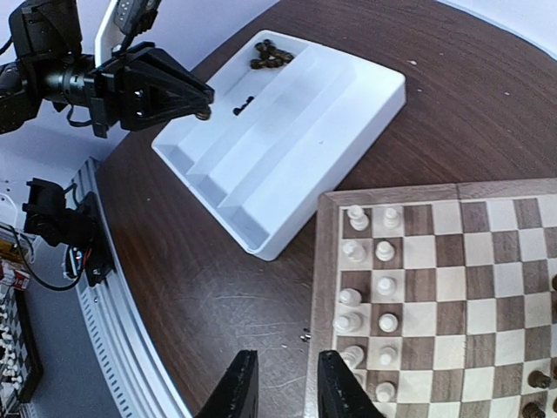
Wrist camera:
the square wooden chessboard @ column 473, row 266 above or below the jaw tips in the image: Above.
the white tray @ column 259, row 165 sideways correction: Left: 3.0 cm.
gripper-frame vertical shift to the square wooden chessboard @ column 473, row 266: Down: 5.1 cm.
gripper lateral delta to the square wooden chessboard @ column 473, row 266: Right: 16.8 cm.
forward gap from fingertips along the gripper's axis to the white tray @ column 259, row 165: 27.7 cm.
